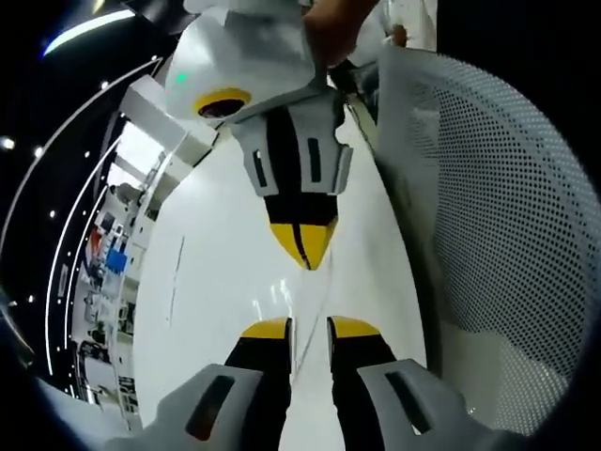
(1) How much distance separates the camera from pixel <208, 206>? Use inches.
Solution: 20.9
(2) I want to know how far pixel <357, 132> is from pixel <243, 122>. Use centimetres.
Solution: 26.4
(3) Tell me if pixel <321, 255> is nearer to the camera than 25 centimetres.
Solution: yes
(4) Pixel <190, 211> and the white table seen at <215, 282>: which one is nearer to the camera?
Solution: white table seen at <215, 282>
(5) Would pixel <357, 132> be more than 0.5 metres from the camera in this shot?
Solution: no
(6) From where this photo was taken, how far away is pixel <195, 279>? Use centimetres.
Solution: 41.0
